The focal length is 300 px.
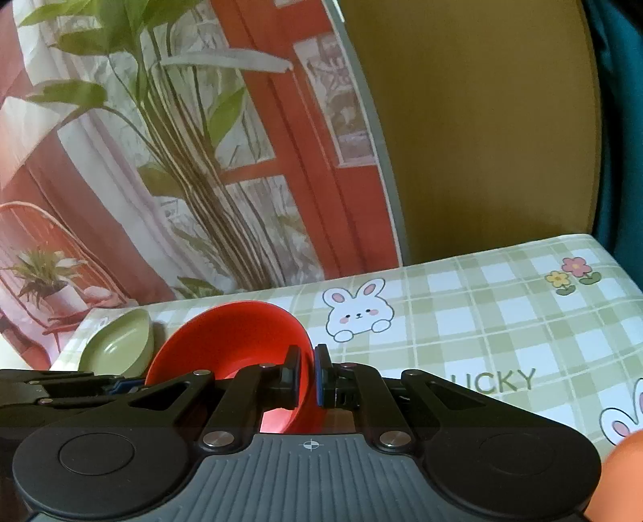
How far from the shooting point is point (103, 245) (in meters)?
0.44

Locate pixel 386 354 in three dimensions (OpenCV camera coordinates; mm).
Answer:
(73, 68, 264)

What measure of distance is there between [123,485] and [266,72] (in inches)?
13.17

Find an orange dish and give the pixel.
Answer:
[622,474]

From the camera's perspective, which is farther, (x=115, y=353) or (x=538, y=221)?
(x=115, y=353)

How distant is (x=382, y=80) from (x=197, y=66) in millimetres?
210

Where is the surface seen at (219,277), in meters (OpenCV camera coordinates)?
(-0.142, -0.005, 0.476)

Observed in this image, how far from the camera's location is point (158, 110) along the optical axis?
0.935ft

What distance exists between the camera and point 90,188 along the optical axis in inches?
14.12

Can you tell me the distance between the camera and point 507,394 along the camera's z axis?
0.613ft

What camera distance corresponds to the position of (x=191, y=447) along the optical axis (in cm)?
5.3

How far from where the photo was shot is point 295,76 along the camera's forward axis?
258 mm

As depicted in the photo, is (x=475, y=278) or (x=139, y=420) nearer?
(x=139, y=420)

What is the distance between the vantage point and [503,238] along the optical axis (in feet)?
1.18

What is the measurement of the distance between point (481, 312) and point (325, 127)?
248 mm

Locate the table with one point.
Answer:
(482, 321)

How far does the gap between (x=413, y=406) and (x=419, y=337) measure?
0.21m

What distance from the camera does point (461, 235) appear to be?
376 mm

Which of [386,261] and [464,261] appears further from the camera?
[386,261]
